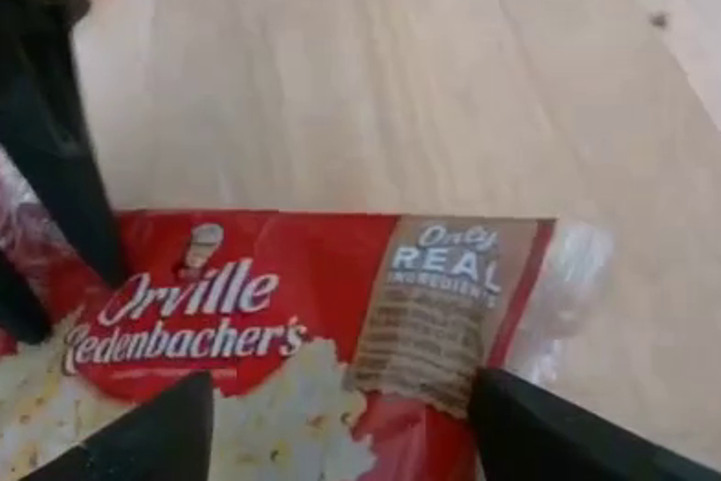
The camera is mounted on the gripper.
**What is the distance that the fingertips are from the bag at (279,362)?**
19 mm

